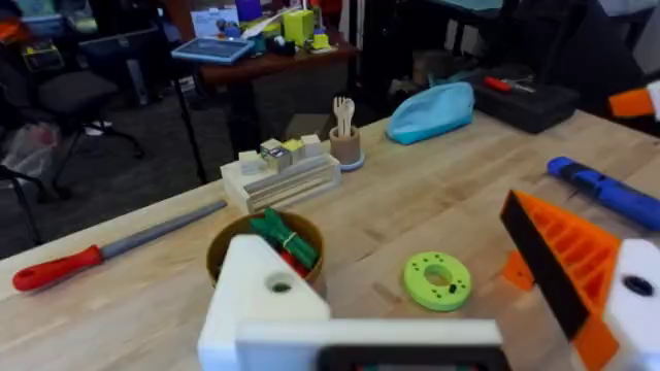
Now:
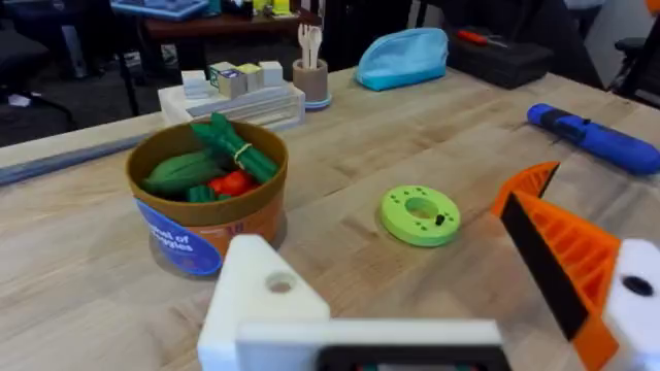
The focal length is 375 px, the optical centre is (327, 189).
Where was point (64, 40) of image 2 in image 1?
[129, 73]
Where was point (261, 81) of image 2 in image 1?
[303, 154]
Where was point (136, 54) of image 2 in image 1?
[190, 78]
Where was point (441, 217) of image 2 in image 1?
[454, 286]
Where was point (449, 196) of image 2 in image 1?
[463, 262]
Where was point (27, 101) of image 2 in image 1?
[100, 131]
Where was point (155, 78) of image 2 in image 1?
[209, 103]
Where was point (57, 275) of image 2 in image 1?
[158, 337]
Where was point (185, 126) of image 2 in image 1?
[245, 219]
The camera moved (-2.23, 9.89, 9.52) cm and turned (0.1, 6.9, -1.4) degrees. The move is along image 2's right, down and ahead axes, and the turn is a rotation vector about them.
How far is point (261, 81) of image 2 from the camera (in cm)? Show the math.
Same point in image 1: (303, 154)
Lens distortion: small
Without the rotation = (303, 154) rotated by (-0.1, -6.9, 1.4) degrees = (258, 153)
Shift in y = 153 - 81 = 72 px
Pixels from centre = 153 - 189 = -36 px
Depth = (focal length · move down - pixels from centre · move ahead) / shift = (375 · 9.89 - (-36) · 9.52) / 72 = (3708.75 - (-342.72)) / 72 = 4051.47 / 72 = 56.3 cm
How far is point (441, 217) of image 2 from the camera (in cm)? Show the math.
Same point in image 1: (454, 286)
Lens distortion: small
Without the rotation = (454, 286) rotated by (-0.1, -6.9, 1.4) degrees = (403, 286)
Shift in y = 286 - 217 = 69 px
Pixels from centre = 286 - 189 = 97 px
Depth = (focal length · move down - pixels from centre · move ahead) / shift = (375 · 9.89 - 97 · 9.52) / 69 = (3708.75 - 923.44) / 69 = 2785.31 / 69 = 40.4 cm
